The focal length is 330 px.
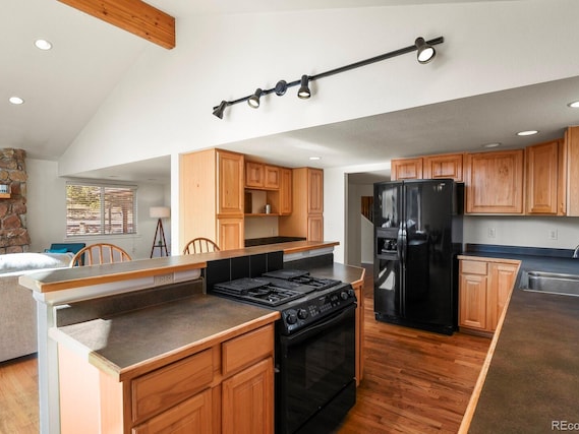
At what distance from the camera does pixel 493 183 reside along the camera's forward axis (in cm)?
354

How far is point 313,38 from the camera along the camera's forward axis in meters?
2.50

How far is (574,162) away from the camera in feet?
8.28

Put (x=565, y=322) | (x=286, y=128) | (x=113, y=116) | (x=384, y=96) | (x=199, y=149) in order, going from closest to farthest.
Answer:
(x=565, y=322)
(x=384, y=96)
(x=286, y=128)
(x=199, y=149)
(x=113, y=116)

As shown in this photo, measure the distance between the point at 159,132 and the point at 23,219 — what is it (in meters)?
3.54

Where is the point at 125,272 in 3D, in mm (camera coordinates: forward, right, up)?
(1573, -784, -268)

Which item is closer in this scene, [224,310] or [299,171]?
[224,310]

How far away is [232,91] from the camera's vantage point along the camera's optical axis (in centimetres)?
314

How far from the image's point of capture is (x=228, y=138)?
3.24 meters

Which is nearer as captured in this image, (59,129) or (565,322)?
(565,322)

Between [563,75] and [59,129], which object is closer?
[563,75]

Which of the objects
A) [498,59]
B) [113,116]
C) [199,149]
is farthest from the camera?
[113,116]

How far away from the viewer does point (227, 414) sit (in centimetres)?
135

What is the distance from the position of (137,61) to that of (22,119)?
2109 mm

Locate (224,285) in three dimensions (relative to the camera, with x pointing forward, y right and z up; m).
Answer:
(1.95, -0.39, -0.40)

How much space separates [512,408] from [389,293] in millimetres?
3047

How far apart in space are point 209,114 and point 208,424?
9.54 ft

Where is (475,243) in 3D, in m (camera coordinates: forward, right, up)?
(3.97, 2.27, -0.32)

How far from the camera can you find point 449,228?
3.39 m

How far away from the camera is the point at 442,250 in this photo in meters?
3.42

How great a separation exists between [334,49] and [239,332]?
207cm

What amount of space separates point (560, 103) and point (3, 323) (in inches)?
176

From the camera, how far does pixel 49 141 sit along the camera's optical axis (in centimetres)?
557
